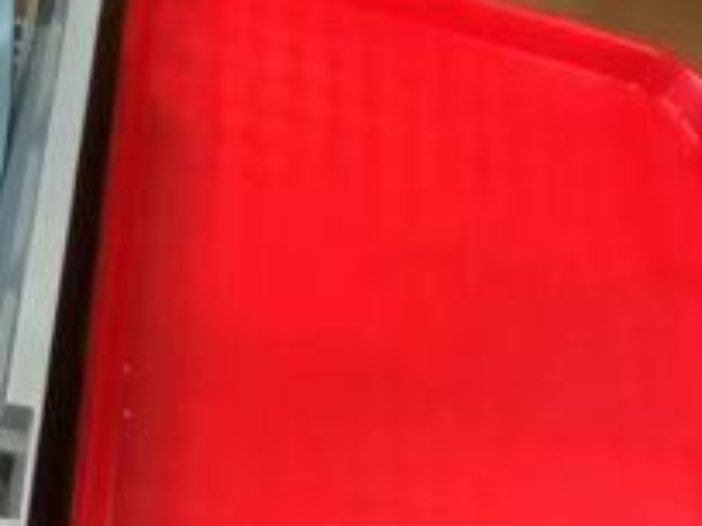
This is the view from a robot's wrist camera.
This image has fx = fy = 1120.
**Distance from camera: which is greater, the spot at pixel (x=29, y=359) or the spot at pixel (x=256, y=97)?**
spot at pixel (x=256, y=97)

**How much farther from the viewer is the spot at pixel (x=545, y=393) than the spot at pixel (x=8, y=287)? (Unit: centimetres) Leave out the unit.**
15.2

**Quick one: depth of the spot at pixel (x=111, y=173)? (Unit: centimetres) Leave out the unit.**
41.8

